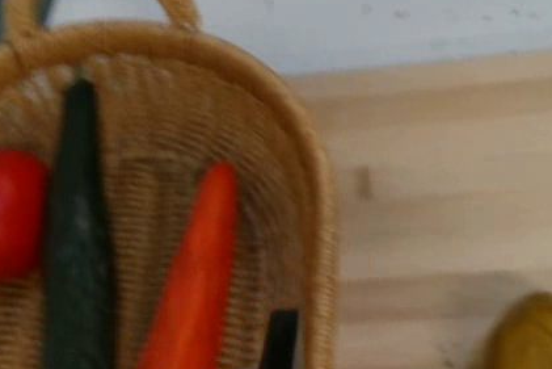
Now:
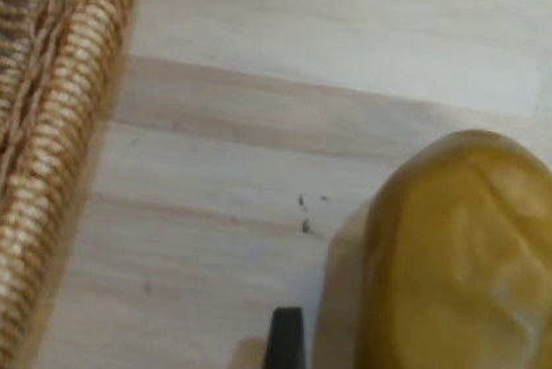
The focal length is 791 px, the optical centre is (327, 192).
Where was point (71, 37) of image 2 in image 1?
[319, 306]
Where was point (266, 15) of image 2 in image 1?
[395, 238]
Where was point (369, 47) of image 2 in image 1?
[461, 245]
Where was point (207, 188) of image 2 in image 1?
[386, 353]
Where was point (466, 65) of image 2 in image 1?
[524, 242]
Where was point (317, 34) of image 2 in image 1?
[429, 243]
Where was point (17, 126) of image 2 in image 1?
hidden
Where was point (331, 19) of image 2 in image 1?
[434, 232]
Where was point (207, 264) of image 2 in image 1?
out of view
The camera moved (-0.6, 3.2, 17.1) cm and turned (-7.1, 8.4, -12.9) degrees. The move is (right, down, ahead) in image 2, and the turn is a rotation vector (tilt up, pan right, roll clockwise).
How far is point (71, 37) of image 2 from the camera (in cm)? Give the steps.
Match in image 1: (319, 306)
Lens distortion: small
Corrected for the turn = (319, 306) rotated by (7.1, -8.4, 12.9) degrees = (189, 191)
Shift in y = 191 - 37 = 154 px
Pixels from centre = 191 - 192 = -1 px
Depth = (focal length × move down - pixels from centre × move ahead) / shift = (791 × 3.2 - (-1) × 17.1) / 154 = (2531.2 - (-17.1)) / 154 = 2548.3 / 154 = 16.5 cm
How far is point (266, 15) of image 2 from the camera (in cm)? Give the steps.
Match in image 1: (395, 238)
Lens distortion: small
Corrected for the turn = (395, 238) rotated by (7.1, -8.4, 12.9) degrees = (279, 141)
Shift in y = 141 - 15 = 126 px
Pixels from centre = 141 - 192 = -51 px
Depth = (focal length × move down - pixels from centre × move ahead) / shift = (791 × 3.2 - (-51) × 17.1) / 126 = (2531.2 - (-872.1)) / 126 = 3403.3 / 126 = 27.0 cm
